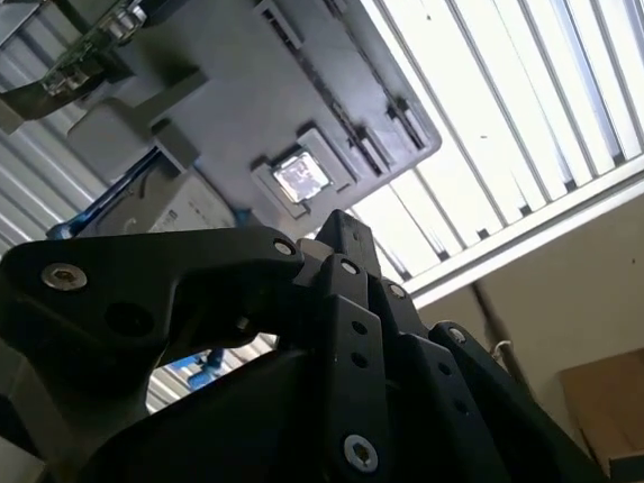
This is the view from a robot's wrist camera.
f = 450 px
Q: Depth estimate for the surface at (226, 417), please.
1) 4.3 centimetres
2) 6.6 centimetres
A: 2
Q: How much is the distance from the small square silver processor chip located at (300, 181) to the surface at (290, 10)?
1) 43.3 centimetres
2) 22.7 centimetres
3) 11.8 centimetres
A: 3
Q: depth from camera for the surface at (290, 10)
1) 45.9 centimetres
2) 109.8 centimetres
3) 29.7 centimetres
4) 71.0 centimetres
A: 3
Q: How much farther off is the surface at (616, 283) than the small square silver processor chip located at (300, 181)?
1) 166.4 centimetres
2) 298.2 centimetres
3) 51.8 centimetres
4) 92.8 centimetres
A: 4
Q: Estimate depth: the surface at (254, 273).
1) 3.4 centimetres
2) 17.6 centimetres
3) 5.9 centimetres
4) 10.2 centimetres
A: 4
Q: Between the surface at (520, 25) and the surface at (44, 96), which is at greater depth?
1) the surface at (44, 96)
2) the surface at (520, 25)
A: 2
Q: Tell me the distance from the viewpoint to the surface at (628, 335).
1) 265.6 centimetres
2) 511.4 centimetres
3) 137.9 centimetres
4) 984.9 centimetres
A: 3
